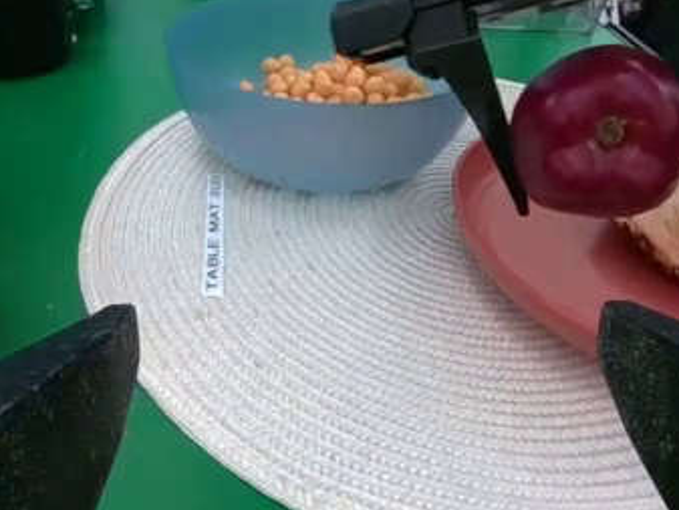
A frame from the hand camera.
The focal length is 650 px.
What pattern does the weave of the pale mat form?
The weave forms concentric rings.

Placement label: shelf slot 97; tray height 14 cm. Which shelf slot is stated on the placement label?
Slot 97

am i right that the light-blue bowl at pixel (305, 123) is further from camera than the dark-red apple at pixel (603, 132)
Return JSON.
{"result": true}

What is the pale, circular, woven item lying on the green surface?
A table mat

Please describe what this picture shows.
A robot's wrist or gripper camera views a green table with a round woven mat, a bowl of small round orange-tan items, and a dark-red fruit above a red dish.

